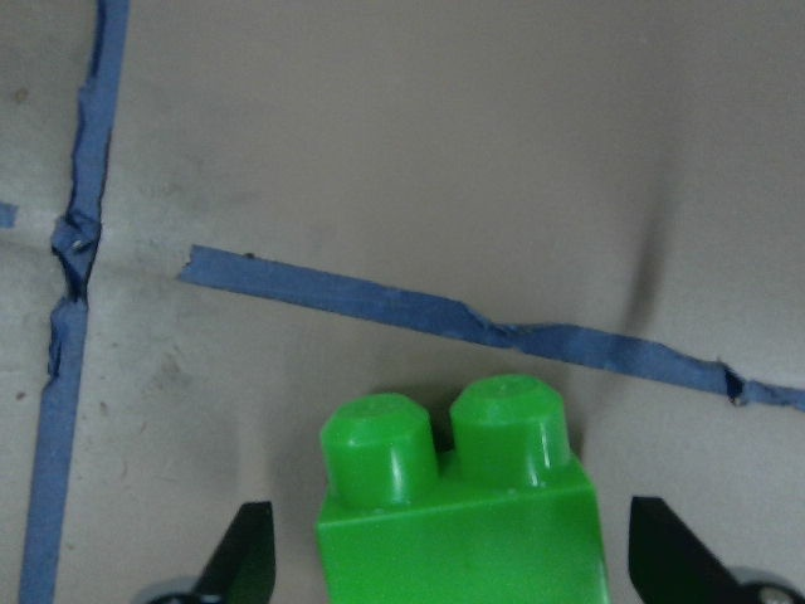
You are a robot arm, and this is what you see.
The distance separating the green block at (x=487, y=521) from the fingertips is 3 centimetres.
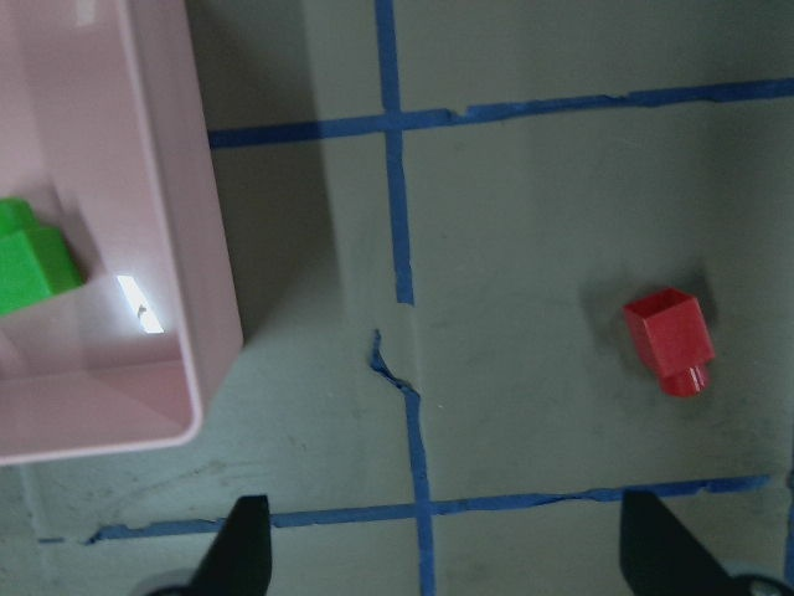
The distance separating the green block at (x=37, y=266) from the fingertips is 26 centimetres.
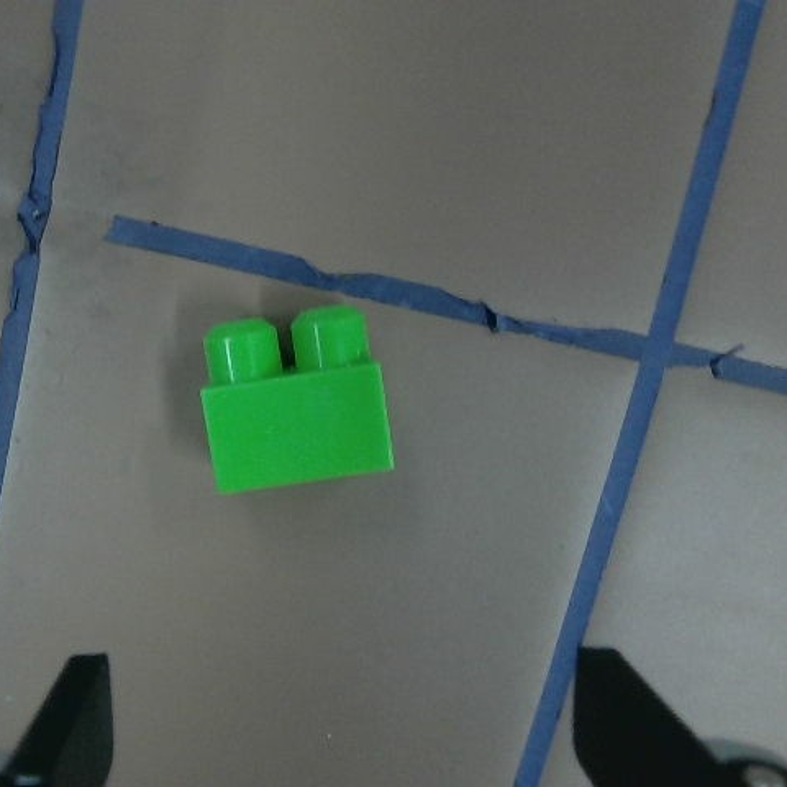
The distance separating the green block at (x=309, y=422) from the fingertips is 11 centimetres.
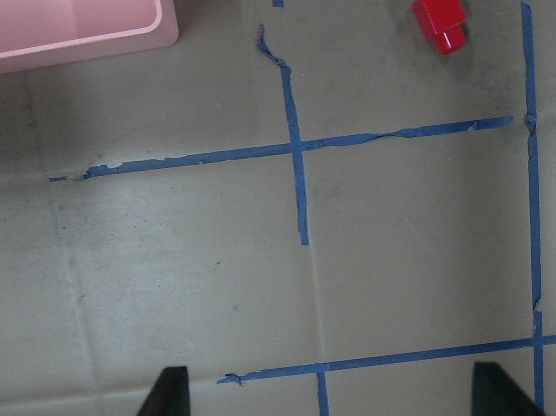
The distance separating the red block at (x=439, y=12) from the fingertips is 37 centimetres.
